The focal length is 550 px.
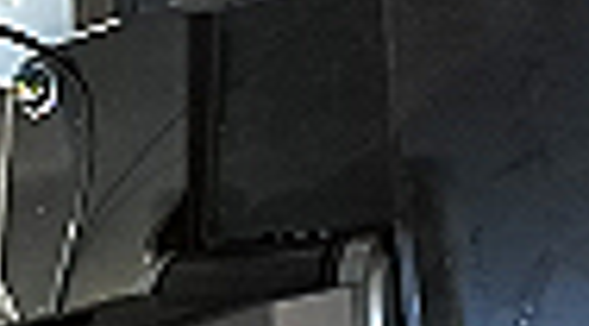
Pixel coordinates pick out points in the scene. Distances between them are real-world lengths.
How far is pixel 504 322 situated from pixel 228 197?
253 mm

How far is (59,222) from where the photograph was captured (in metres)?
0.53

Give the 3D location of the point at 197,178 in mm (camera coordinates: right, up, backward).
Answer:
(-88, -15, -496)

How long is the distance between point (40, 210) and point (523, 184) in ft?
1.46

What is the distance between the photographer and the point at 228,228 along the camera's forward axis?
1.590 ft

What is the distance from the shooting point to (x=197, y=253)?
1.289 feet

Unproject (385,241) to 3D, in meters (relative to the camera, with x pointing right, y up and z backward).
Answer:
(0.061, -0.053, -0.364)

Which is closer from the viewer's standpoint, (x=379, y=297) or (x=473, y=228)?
(x=379, y=297)

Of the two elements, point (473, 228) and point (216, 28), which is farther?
point (216, 28)

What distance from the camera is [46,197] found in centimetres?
54.5

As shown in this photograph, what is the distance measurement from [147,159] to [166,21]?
0.447 feet

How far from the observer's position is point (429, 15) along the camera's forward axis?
0.43 metres

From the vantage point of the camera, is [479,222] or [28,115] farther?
[28,115]

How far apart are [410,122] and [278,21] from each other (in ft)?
0.62

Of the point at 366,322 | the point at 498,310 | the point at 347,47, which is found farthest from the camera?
the point at 347,47

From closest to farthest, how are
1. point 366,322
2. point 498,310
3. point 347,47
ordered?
point 366,322 → point 498,310 → point 347,47

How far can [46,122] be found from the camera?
566 mm

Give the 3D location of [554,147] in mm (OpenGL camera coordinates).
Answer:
(179, 10, -378)

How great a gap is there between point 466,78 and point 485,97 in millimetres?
21

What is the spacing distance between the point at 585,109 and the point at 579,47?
0.04m

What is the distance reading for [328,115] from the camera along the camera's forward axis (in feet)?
1.58

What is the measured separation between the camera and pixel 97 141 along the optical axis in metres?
0.54

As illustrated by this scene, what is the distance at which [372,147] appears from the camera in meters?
0.46
